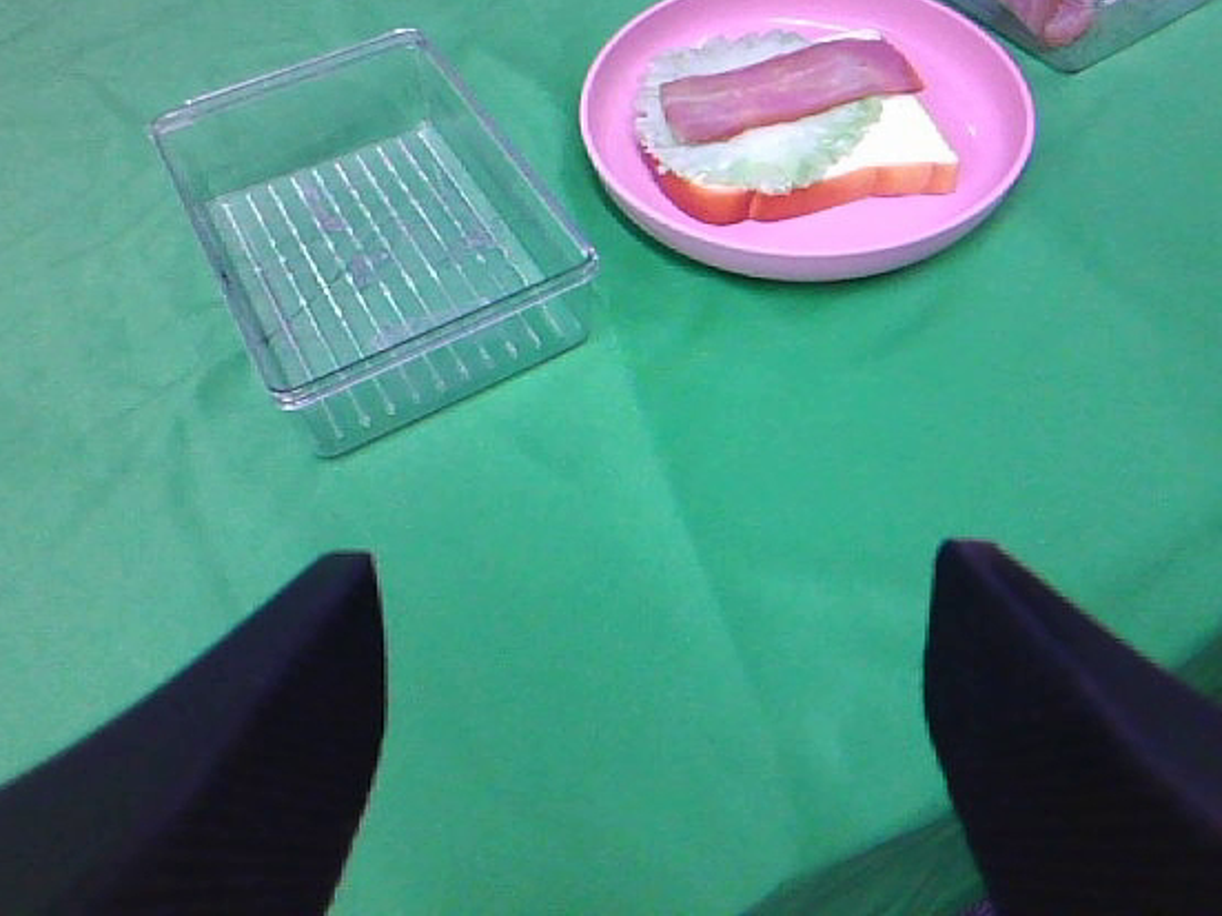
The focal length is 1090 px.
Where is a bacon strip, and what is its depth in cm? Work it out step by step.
Position in the image: (803, 83)
Opposite edges: (665, 117), (904, 57)
Size in pixels = √((904 − 665)² + (117 − 57)²) = 246 px
Real size ≈ 12.6 cm
Depth = focal length × real size ÷ size in pixels = 1090 × 12.6 ÷ 246 = 55.8 cm
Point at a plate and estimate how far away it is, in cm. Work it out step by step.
Position in the image: (976, 96)
Opposite edges: (582, 126), (1034, 126)
Size in pixels = 1034 − 582 = 452 px
Real size ≈ 20.7 cm
Depth = focal length × real size ÷ size in pixels = 1090 × 20.7 ÷ 452 = 49.9 cm
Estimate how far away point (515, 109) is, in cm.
56.7
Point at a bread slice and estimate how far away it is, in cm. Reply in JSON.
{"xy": [903, 156], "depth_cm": 50.0}
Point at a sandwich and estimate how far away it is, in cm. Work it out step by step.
Position in the image: (759, 127)
Opposite edges: (641, 146), (921, 101)
Size in pixels = √((921 − 641)² + (146 − 101)²) = 284 px
Real size ≈ 13.6 cm
Depth = focal length × real size ÷ size in pixels = 1090 × 13.6 ÷ 284 = 52.2 cm
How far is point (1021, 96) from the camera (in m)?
0.52
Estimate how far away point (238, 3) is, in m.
0.64
